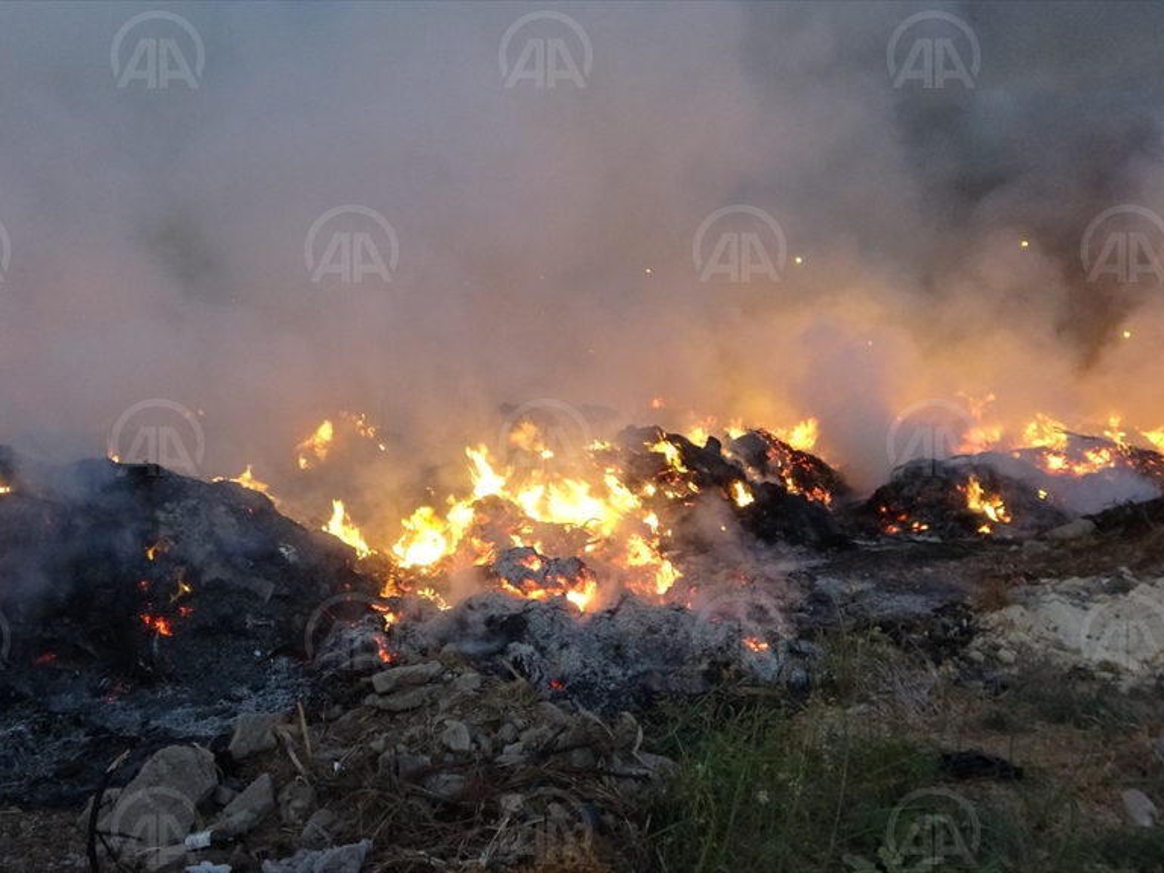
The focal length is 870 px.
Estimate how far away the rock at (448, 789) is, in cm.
498.0
